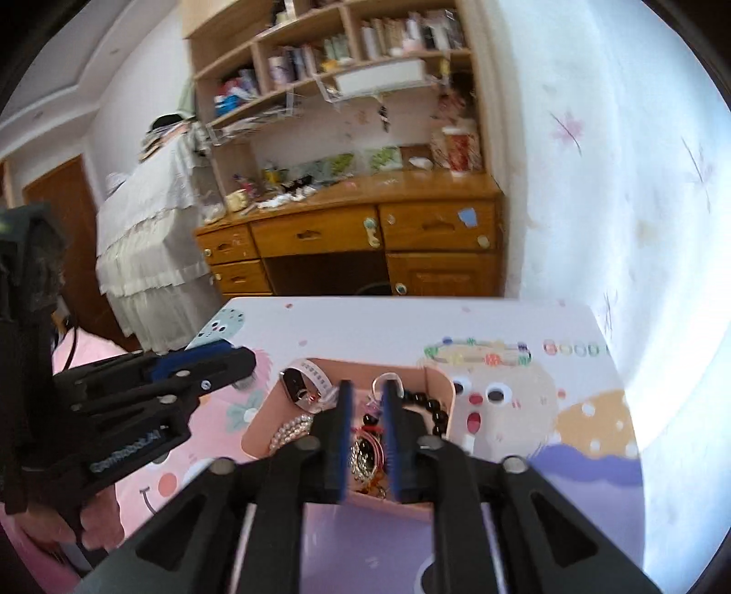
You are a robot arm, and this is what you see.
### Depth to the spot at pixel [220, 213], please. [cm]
104.1 cm

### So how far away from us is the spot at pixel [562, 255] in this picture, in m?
0.352 m

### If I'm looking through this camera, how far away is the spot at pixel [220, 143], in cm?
99.8 cm

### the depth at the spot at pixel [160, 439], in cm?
7.0 cm

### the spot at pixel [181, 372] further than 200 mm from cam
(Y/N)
N

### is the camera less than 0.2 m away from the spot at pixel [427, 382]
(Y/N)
N

